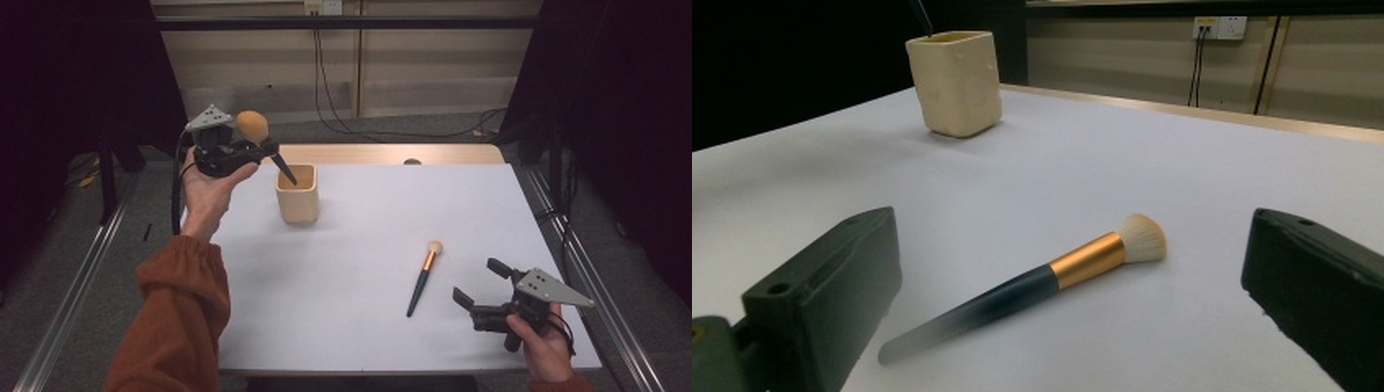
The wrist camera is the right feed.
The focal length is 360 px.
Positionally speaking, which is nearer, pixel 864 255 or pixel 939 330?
pixel 864 255

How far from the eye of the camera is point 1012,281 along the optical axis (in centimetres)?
19.6

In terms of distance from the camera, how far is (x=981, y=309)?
18.5 centimetres

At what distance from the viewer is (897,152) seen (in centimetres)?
40.5

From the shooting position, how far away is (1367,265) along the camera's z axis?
0.061m

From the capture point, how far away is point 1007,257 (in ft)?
0.773

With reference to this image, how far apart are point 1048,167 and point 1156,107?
0.274 metres

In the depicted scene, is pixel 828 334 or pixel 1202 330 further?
pixel 1202 330

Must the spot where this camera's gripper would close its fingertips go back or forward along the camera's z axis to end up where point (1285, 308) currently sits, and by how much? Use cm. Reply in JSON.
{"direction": "back", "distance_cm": 3.6}

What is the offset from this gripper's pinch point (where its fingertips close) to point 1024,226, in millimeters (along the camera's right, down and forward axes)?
(-18, 16, 152)

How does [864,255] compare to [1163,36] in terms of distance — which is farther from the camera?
[1163,36]

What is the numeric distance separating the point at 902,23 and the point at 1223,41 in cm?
110.5

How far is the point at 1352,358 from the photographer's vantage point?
0.207 feet

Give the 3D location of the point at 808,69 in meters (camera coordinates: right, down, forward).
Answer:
(-0.503, -0.278, 0.775)

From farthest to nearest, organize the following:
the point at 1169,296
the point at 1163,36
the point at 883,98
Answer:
the point at 1163,36, the point at 883,98, the point at 1169,296

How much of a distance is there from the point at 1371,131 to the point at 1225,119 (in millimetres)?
150

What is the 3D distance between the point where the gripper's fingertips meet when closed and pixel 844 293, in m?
0.066

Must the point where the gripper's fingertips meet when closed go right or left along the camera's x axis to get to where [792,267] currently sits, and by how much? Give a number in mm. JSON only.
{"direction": "left", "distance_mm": 52}

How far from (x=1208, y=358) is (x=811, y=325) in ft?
0.545

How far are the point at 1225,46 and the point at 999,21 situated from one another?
32.63 inches

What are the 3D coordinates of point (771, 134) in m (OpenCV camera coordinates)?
(-0.380, -0.087, 0.502)

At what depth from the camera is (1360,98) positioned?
117.2 cm

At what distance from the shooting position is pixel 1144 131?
1.312 feet

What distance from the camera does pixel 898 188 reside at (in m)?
0.330

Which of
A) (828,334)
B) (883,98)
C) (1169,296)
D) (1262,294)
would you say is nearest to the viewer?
(828,334)

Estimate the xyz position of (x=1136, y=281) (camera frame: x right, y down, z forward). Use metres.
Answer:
(0.058, 0.051, 0.208)

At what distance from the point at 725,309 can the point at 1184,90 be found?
1.547m
